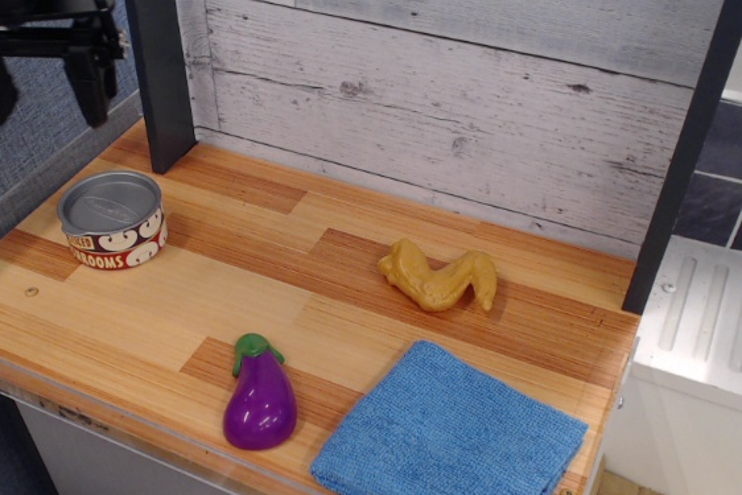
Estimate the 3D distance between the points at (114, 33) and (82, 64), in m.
0.020
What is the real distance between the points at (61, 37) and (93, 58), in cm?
2.0
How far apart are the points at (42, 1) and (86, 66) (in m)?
0.033
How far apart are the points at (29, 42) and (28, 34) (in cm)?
0.5
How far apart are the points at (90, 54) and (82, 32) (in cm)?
1.0
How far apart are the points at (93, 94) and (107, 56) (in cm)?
2.1
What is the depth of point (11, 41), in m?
0.380
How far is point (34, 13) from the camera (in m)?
0.361
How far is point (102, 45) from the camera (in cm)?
37.5
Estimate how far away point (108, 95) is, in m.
0.417
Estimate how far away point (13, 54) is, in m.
0.387
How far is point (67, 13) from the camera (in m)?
0.359
